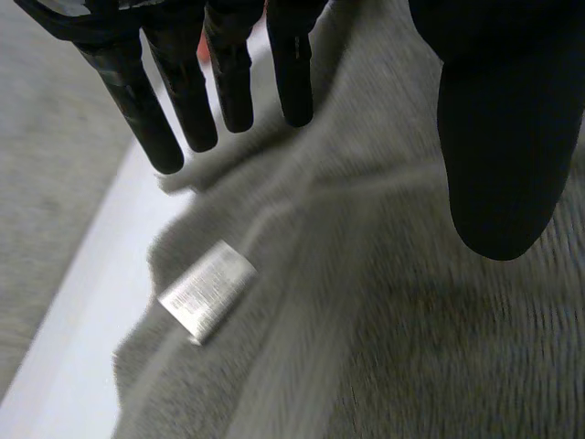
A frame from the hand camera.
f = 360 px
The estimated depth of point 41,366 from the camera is 44.4 centimetres.
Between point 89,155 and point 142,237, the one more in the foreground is point 142,237.
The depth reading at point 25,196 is 58.2 centimetres.
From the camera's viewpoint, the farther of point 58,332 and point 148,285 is point 58,332.
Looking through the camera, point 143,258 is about 39.3 centimetres away.
